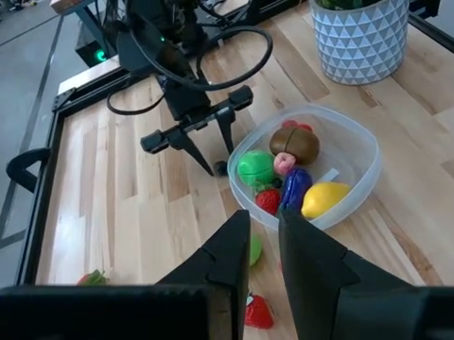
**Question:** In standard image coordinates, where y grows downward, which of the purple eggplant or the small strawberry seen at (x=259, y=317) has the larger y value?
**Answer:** the small strawberry

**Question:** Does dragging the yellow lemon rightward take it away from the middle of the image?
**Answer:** yes

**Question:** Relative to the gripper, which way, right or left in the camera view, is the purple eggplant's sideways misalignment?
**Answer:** right

